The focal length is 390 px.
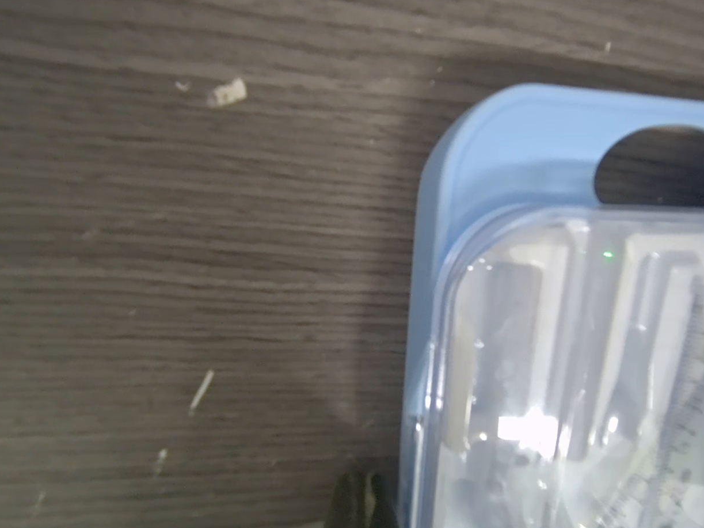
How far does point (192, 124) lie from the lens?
0.072 m

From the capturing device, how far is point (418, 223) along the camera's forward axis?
81 mm

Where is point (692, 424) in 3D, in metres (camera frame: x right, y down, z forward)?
(0.079, 0.035, 0.089)

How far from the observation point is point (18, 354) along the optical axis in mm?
73

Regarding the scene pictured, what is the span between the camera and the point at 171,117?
7.1cm

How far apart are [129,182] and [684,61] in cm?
12.0

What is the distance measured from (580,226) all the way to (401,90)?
4.3 centimetres

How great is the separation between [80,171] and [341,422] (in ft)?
0.235

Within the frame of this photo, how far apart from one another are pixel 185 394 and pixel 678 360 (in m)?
0.108

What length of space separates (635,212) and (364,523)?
0.259 ft

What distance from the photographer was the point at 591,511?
0.088 meters

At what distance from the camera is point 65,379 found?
0.075 meters

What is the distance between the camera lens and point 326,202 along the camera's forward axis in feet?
0.262

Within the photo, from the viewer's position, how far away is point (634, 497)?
9.0 cm

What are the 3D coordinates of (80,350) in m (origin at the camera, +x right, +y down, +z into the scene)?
(-0.053, 0.016, 0.075)

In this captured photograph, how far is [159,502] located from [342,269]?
6.4 cm

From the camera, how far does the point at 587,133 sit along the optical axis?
0.260 feet

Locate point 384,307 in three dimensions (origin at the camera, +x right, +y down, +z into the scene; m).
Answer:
(0.007, 0.009, 0.087)
